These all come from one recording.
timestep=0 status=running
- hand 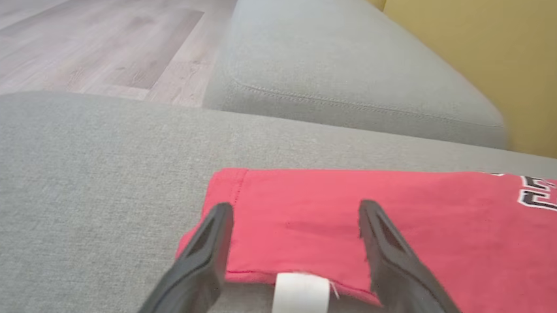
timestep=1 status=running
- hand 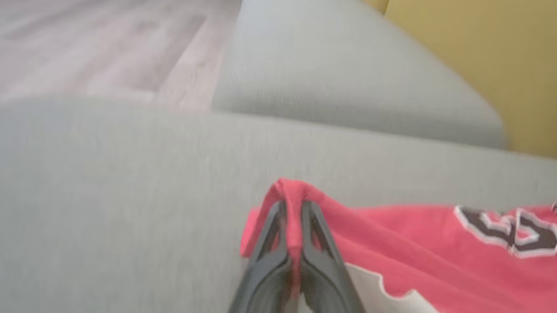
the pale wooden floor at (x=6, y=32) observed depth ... 143 cm
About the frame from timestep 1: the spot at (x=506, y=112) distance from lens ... 66 cm
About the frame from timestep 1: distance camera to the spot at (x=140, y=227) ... 20 cm
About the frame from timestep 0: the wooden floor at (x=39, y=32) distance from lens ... 144 cm
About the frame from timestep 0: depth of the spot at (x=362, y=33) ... 76 cm
